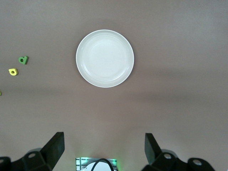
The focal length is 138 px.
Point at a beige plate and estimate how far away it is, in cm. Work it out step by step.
Pixel: (105, 58)
Opposite edges: (76, 58), (134, 58)
Size in the image = 134 - 76 = 58 px
Actual size ≈ 19.8 cm
Depth = focal length · actual size / size in the image = 138 · 19.8 / 58 = 47.1 cm
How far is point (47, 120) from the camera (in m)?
0.578
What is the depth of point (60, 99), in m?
0.545
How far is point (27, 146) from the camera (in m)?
0.624
